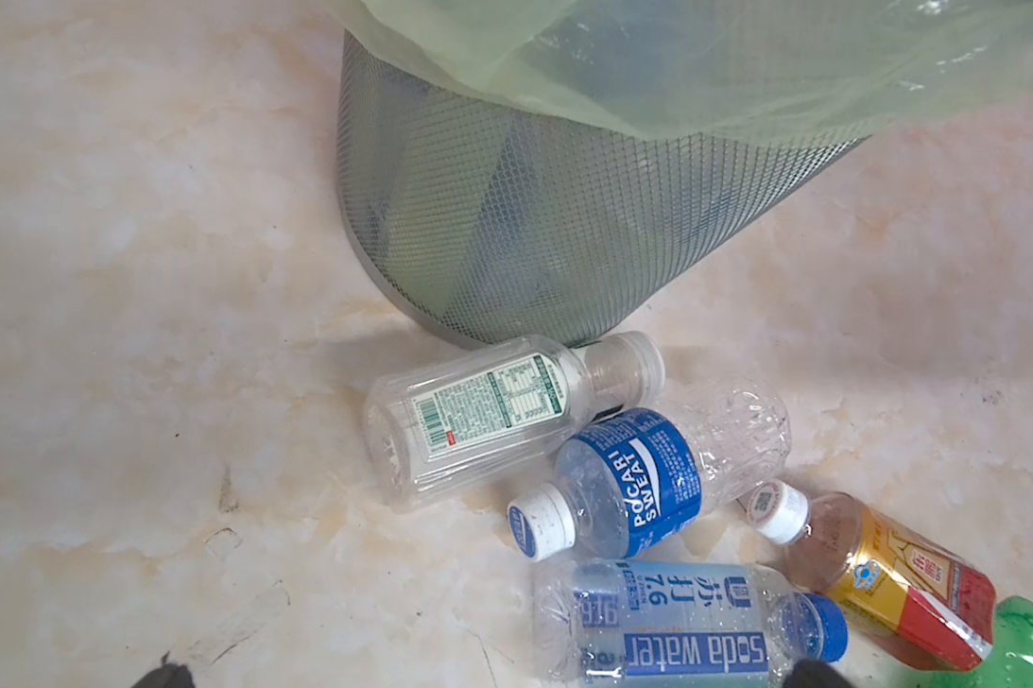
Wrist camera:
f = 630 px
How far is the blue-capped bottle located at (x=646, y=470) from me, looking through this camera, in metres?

Roughly 0.303 m.

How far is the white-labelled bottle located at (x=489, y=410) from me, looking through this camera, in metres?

Roughly 0.295 m.

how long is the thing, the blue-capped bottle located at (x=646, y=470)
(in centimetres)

That's around 16.0 cm.

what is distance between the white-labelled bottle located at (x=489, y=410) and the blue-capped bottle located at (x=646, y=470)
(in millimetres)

I get 81 mm.

